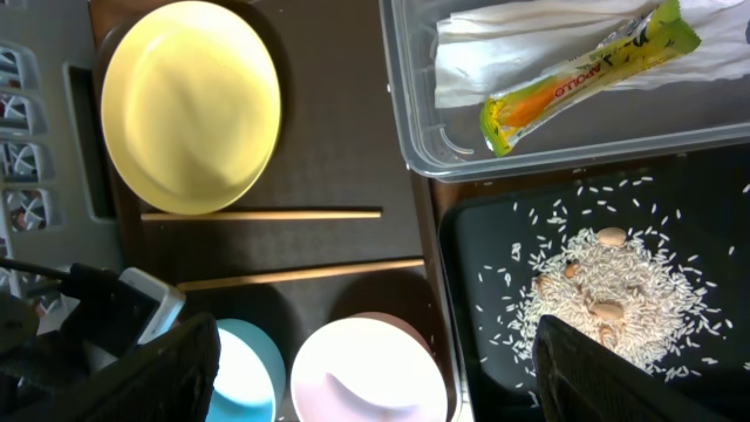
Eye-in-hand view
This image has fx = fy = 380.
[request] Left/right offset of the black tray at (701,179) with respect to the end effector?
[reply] right by 22.8 cm
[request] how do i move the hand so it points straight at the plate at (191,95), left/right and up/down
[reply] left by 16.8 cm, then up by 2.2 cm
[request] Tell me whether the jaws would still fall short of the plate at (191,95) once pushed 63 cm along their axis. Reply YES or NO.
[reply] NO
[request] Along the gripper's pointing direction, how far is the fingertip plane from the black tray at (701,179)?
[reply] 17.6 cm
